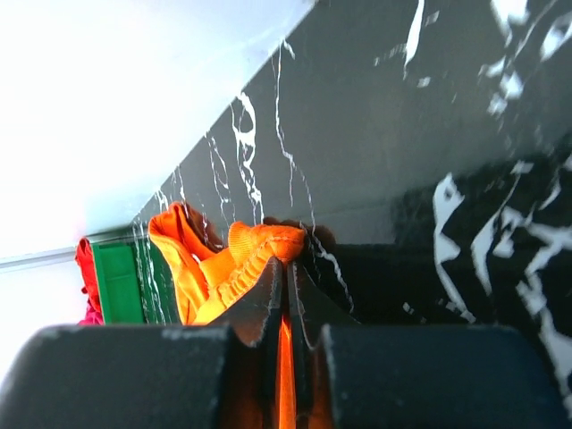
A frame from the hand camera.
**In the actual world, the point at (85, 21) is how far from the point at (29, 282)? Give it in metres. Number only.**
0.824

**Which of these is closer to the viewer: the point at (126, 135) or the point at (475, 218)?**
point at (475, 218)

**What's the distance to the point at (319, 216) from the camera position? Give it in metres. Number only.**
0.134

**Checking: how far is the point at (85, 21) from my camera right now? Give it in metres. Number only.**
0.104

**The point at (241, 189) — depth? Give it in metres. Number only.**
0.190

